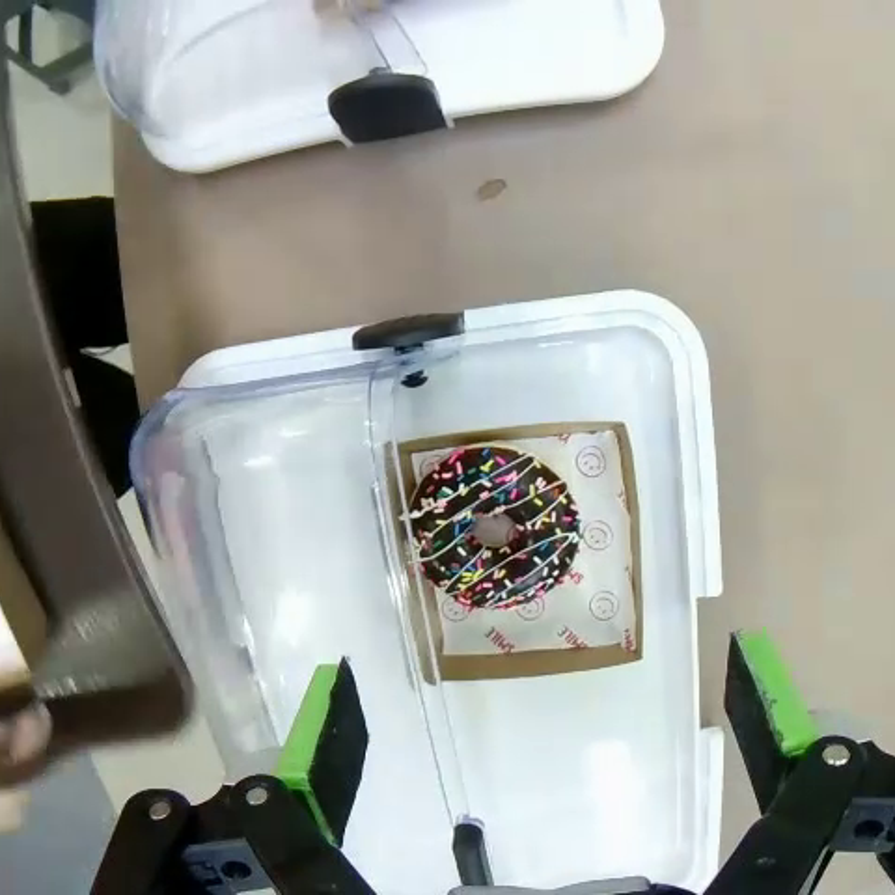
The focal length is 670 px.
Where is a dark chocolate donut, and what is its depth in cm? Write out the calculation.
Position in the image: (493, 513)
Endpoints: (411, 526), (578, 526)
Span in pixels = 578 - 411 = 167 px
True span ≈ 9.0 cm
Depth = focal length * true span / span in pixels = 670 * 9.0 / 167 = 36.1 cm
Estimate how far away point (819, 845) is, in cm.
7.0
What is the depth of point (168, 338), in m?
0.374
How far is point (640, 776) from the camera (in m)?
0.427
